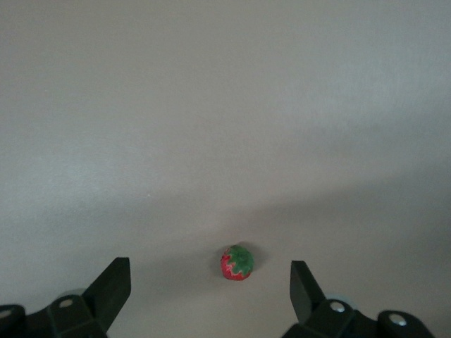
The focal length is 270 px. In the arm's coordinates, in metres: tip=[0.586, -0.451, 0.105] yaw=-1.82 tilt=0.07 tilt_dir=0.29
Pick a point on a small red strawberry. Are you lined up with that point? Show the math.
Small red strawberry: at (238, 262)
Spot straight below the gripper: (221, 231)
Gap right in the image ≈ 0.017 m
Gap up in the image ≈ -0.022 m
Image right, in the arm's axes = (cos(yaw), sin(yaw)) = (cos(-1.82), sin(-1.82)) = (-0.247, -0.969)
Image up, in the arm's axes = (-sin(yaw), cos(yaw)) = (0.969, -0.247)
Move = gap right * image right + gap up * image up = 0.017 * (-0.247, -0.969) + (-0.022) * (0.969, -0.247) = (-0.026, -0.011) m
Goal = tip + move = (0.586, -0.451) + (-0.026, -0.011) = (0.560, -0.462) m
Length of the move = sqrt((-0.026)^2 + (-0.011)^2) = 0.028 m
Lined up (within 0.02 m)? 0.028 >= 0.02, so no
